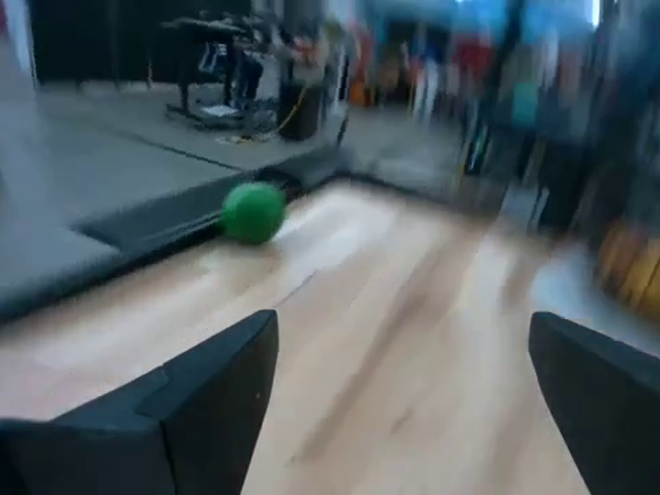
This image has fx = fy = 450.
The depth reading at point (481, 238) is 20.3 inches.
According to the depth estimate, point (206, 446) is 2.8 inches from the camera.
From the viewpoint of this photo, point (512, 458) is 9.8 inches away.
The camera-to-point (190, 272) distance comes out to 17.3 inches.
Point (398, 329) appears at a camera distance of 13.8 inches.
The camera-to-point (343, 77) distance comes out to 133.8 inches.
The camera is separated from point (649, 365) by 2.8 inches.
